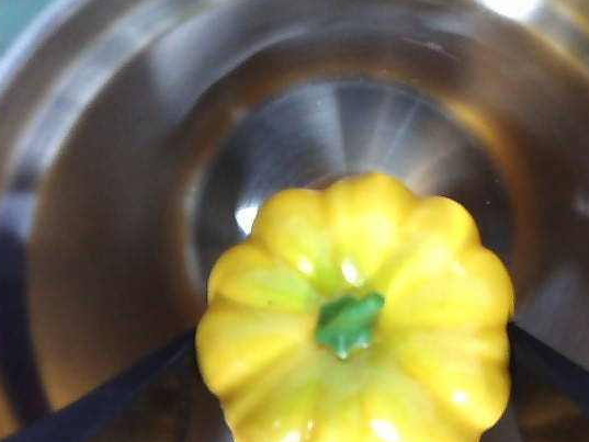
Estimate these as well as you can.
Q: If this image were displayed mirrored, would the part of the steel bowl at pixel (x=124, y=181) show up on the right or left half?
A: Right
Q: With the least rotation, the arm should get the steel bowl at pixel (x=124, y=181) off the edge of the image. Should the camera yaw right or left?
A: Right
